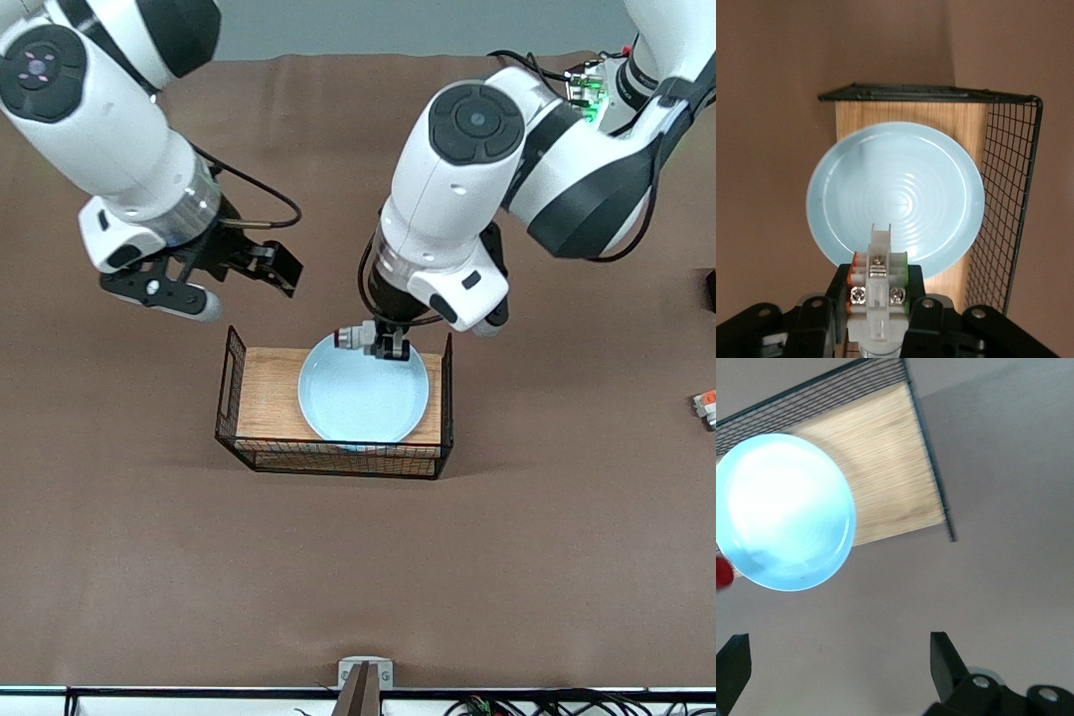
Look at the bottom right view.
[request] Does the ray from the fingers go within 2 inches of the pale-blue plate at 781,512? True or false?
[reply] False
